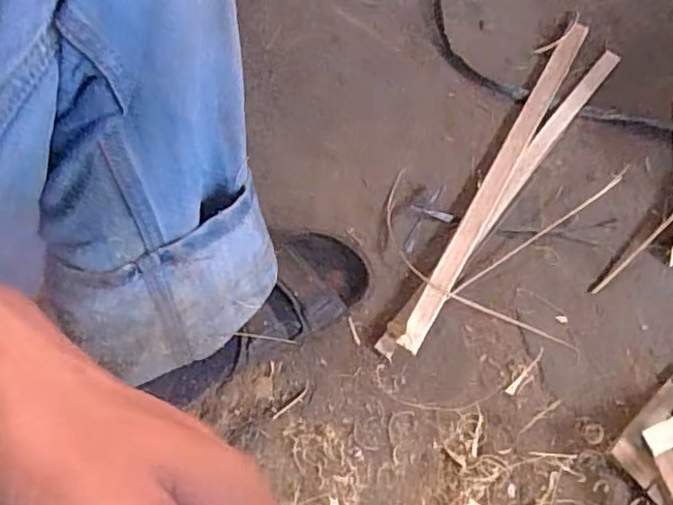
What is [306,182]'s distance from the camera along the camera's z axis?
650 mm

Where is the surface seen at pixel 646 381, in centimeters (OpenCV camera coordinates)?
(30.5, 12.7, 58.1)

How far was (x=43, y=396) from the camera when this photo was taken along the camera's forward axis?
180 millimetres

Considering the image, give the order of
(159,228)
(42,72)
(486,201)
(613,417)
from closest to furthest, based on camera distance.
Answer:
(42,72) < (159,228) < (613,417) < (486,201)

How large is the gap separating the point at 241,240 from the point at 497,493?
341 mm

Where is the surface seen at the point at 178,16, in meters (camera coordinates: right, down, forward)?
(-0.078, -0.117, 0.318)

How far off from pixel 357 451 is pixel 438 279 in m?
0.183

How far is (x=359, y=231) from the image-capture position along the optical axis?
629 millimetres

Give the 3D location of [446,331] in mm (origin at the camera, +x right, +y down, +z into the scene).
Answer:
(110, 79, 601)

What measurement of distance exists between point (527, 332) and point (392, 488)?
200 mm

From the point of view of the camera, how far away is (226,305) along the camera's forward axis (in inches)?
18.49

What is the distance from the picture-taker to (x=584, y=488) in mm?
554

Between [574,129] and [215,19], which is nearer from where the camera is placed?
[215,19]

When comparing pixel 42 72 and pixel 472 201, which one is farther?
pixel 472 201

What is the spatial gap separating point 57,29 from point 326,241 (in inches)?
13.82

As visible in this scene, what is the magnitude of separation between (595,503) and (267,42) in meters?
0.585

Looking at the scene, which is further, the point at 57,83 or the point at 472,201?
the point at 472,201

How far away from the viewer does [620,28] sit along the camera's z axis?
2.214 ft

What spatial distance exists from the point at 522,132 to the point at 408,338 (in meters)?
0.257

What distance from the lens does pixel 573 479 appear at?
0.557m

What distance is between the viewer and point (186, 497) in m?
0.178

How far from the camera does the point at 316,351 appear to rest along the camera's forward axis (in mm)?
599

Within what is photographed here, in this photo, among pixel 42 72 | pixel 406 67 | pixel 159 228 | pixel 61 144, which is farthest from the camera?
pixel 406 67
